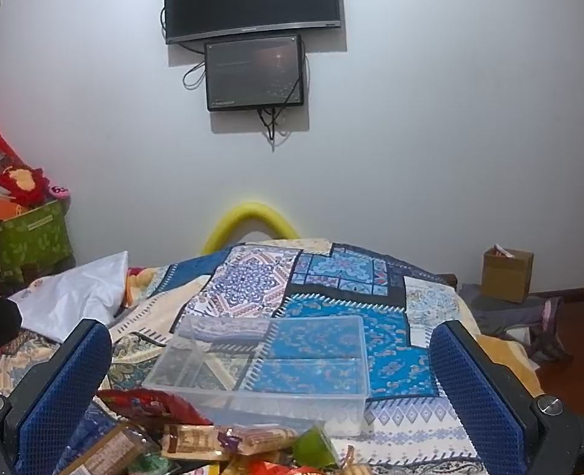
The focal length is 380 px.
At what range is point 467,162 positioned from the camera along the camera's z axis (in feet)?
4.796

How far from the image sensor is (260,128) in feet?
4.949

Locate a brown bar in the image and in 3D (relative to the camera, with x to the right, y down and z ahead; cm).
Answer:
(104, 460), at (-18.3, 22.7, 29.6)

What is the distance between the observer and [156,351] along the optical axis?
581mm

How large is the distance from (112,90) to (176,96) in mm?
335

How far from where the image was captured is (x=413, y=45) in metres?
1.333

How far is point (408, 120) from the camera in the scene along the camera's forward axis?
1437 millimetres

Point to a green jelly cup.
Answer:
[312, 448]

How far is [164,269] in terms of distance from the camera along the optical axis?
96.7 centimetres

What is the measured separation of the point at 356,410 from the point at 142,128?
1543 mm

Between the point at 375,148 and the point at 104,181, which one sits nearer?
the point at 375,148

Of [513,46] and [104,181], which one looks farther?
[104,181]

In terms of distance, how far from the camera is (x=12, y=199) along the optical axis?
1.350 m

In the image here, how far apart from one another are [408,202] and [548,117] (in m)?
0.792

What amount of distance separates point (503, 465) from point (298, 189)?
153.1cm

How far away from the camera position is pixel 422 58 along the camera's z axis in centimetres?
134.7

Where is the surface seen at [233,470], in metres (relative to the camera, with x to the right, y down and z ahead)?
(-0.052, 0.224, 0.311)

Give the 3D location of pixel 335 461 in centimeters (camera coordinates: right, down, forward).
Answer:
(4.7, 22.8, 33.6)

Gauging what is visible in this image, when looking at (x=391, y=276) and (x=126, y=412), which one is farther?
(x=391, y=276)
